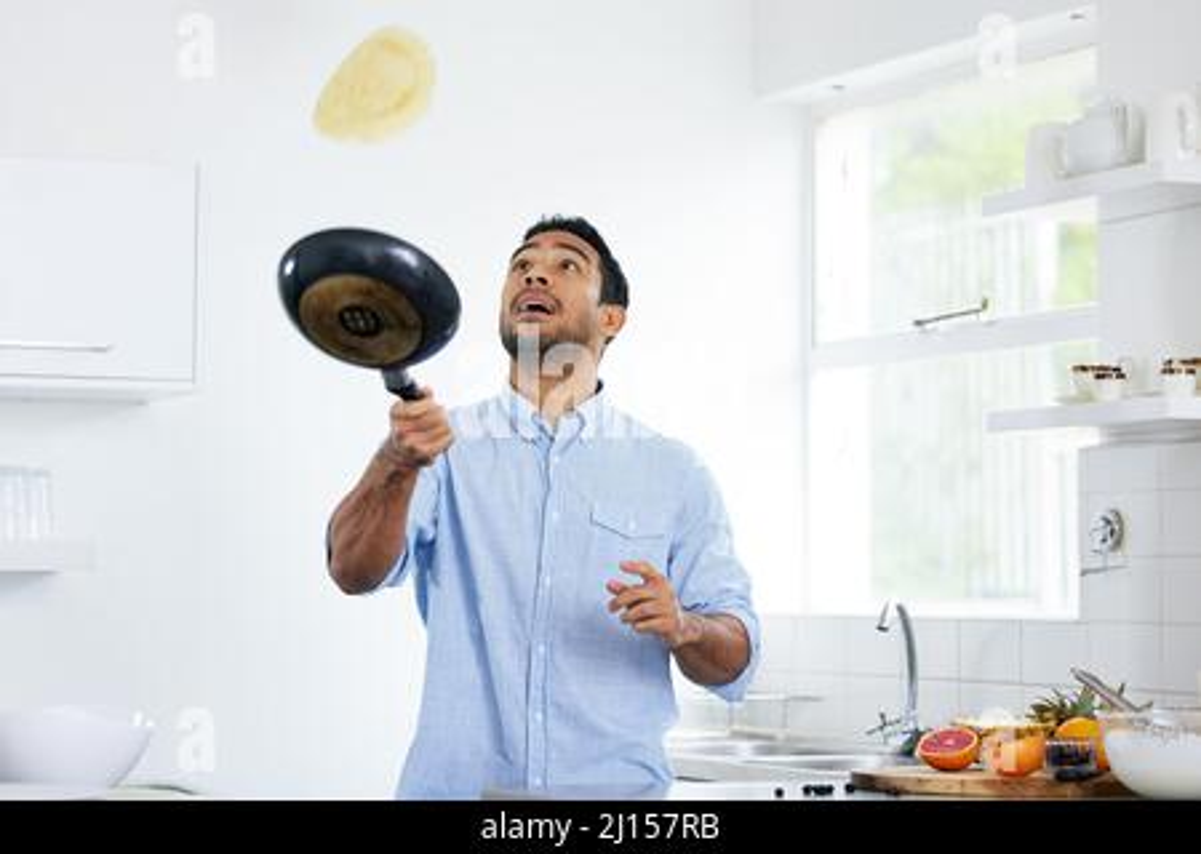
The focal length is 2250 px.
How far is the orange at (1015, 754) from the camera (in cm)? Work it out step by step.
Endpoints: (986, 753), (1044, 753)
Real size ~ 6.9 cm
Size in the image = 1044 - 986 = 58 px
Depth = focal length * real size / size in the image = 2250 * 6.9 / 58 = 267.7 cm
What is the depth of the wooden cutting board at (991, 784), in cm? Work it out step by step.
Endpoints: (851, 778), (1126, 789)
Real size ~ 32.2 cm
Size in the image = sqrt((1126 - 851)**2 + (789 - 778)**2) = 275 px
Depth = focal length * real size / size in the image = 2250 * 32.2 / 275 = 263.5 cm
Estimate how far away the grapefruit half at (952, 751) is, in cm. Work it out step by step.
Endpoints: (916, 748), (980, 748)
Real size ~ 7.8 cm
Size in the image = 980 - 916 = 64 px
Depth = focal length * real size / size in the image = 2250 * 7.8 / 64 = 274.2 cm
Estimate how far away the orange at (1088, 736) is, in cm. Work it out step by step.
Endpoints: (1055, 728), (1109, 766)
Real size ~ 7.8 cm
Size in the image = sqrt((1109 - 1055)**2 + (766 - 728)**2) = 66 px
Depth = focal length * real size / size in the image = 2250 * 7.8 / 66 = 265.9 cm
